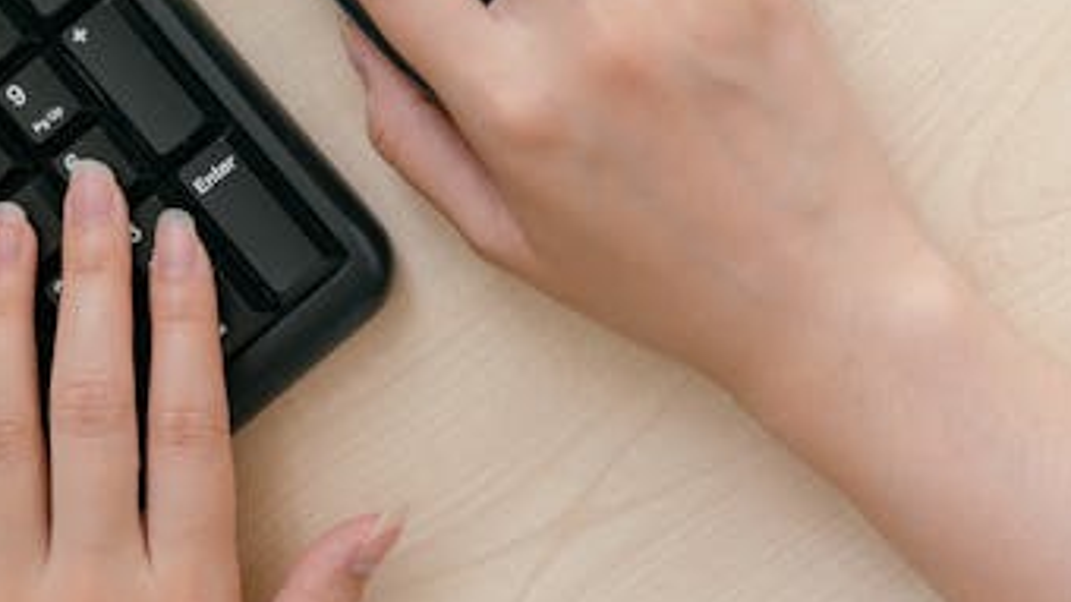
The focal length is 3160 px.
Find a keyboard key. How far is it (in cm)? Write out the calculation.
Position in the image: (133, 77)
Endpoints: (83, 14), (184, 143)
Size in pixels = sqrt((184 - 83)^2 + (143 - 14)^2) = 164 px
Physical size ≈ 3.6 cm
Depth = focal length * physical size / size in pixels = 3160 * 3.6 / 164 = 69.4 cm
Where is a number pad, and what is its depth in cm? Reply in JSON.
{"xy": [36, 130], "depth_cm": 68.7}
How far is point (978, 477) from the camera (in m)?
0.689
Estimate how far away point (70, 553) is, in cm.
69.0
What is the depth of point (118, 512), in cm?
69.0
